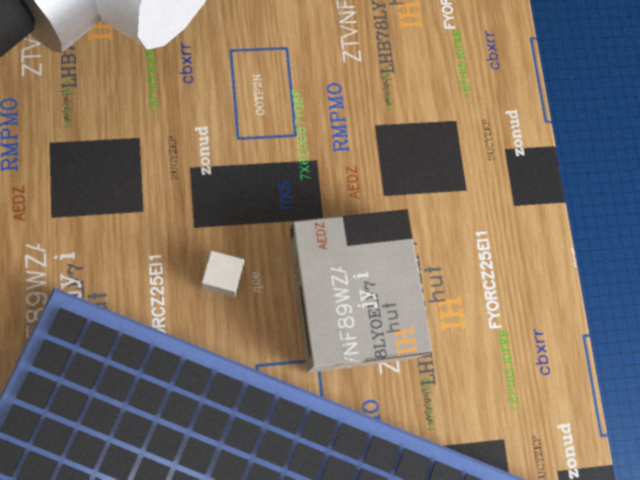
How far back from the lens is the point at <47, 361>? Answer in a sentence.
The camera sees the point at <47, 361> at a depth of 45.7cm.
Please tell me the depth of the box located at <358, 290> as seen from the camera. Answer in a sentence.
The box located at <358, 290> has a depth from the camera of 46.7cm.
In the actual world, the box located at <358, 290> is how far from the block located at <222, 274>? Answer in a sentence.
The actual distance between the box located at <358, 290> and the block located at <222, 274> is close to 7.9cm.
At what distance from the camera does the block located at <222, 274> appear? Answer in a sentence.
The range from the camera to the block located at <222, 274> is 47.7cm.
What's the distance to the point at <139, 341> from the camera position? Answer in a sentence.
In camera coordinates, the point at <139, 341> has a depth of 46.5cm.
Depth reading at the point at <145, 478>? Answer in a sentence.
In this image, the depth of the point at <145, 478> is roughly 44.7cm.
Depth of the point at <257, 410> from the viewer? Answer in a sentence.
Along the camera's viewing axis, the point at <257, 410> is 46.3cm out.
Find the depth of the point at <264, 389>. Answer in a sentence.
From where the picture was taken, the point at <264, 389> is about 46.9cm away.
